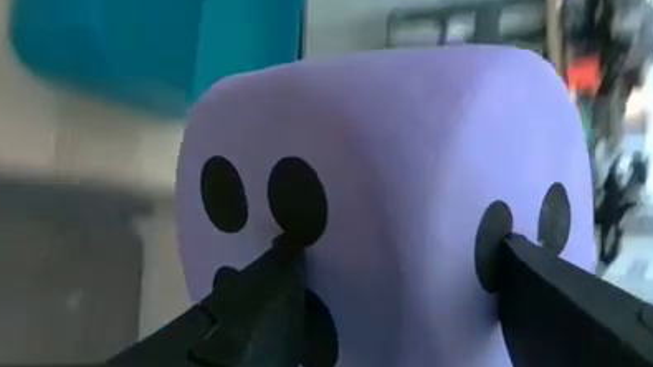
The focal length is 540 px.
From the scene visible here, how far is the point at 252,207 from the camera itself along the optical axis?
11.5 centimetres

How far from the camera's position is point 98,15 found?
18.9 cm

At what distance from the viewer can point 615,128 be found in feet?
9.022

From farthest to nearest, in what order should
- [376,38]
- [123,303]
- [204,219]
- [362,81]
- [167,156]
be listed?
[376,38]
[167,156]
[123,303]
[204,219]
[362,81]

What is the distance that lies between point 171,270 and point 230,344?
0.258m

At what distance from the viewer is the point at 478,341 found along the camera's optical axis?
0.320 ft

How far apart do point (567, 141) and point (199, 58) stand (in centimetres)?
24.6

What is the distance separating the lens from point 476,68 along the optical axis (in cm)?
10.4

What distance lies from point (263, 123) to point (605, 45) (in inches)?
109.83

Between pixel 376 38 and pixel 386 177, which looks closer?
pixel 386 177

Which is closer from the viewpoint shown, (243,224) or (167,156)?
(243,224)

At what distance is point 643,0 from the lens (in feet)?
9.458

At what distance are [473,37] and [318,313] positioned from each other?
266.1cm

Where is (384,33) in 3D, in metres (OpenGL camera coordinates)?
(0.296, 0.763, -2.687)

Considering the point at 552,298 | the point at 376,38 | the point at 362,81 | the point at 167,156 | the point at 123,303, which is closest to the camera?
the point at 552,298

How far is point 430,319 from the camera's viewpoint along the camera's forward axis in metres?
0.091

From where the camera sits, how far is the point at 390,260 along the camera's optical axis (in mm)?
91

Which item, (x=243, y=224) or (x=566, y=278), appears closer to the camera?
(x=566, y=278)

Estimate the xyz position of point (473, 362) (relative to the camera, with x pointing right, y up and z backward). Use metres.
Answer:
(0.027, -0.033, -0.098)

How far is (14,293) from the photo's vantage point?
23.2cm

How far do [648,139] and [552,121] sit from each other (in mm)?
3250

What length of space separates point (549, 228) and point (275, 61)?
211mm

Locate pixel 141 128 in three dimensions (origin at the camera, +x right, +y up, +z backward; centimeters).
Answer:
(-9.9, 3.0, -29.0)
